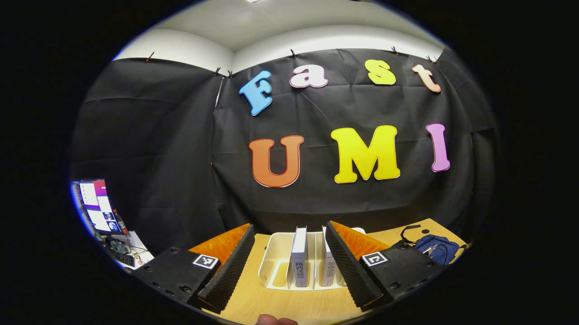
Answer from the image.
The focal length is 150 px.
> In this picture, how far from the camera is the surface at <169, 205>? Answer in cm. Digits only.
48.5
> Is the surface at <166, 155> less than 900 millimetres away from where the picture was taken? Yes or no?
yes
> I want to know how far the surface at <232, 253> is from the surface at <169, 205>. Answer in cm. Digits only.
67.8
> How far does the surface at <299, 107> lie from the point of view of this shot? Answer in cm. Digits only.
66.5
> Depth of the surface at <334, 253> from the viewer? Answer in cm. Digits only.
10.6
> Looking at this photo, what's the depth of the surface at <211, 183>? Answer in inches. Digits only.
27.6
